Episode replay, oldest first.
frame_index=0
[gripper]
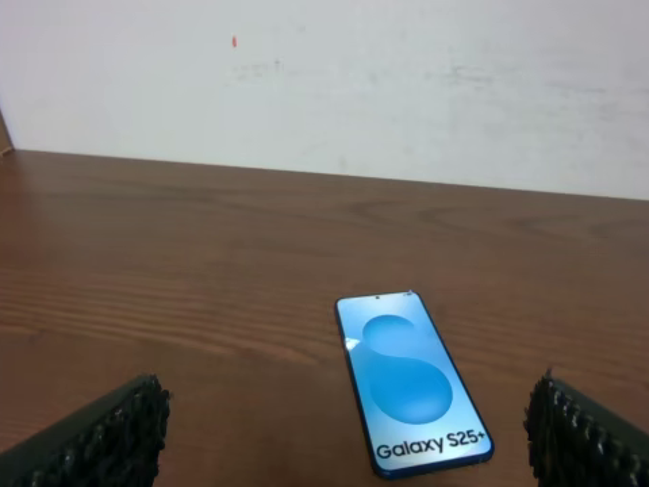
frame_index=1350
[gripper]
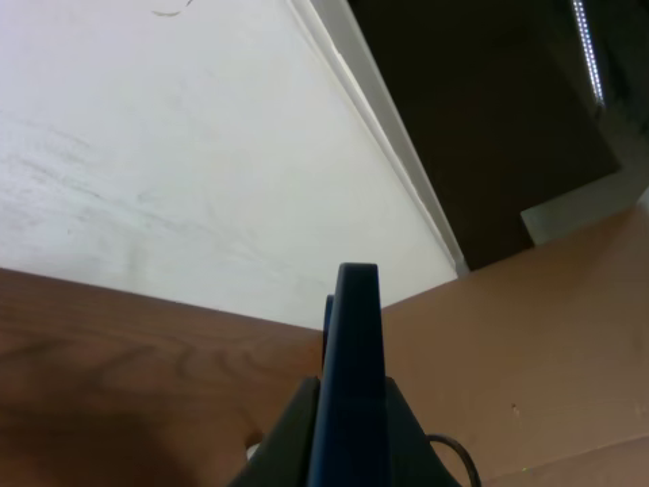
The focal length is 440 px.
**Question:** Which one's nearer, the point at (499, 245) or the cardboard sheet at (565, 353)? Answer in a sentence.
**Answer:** Measured from the camera, the closer of the point at (499, 245) and the cardboard sheet at (565, 353) is the cardboard sheet at (565, 353).

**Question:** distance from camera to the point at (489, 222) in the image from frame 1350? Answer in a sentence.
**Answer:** The camera is separated from the point at (489, 222) in the image from frame 1350 by 102 cm.

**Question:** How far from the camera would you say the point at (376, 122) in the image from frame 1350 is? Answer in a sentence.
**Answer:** The distance between the lens and the point at (376, 122) in the image from frame 1350 is 39 cm.

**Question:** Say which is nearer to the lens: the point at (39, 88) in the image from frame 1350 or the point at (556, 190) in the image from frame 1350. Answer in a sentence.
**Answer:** Checking the point at (39, 88) in the image from frame 1350 against the point at (556, 190) in the image from frame 1350, the one with less depth is the point at (39, 88) in the image from frame 1350.

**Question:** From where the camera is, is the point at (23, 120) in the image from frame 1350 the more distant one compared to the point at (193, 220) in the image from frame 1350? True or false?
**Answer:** false

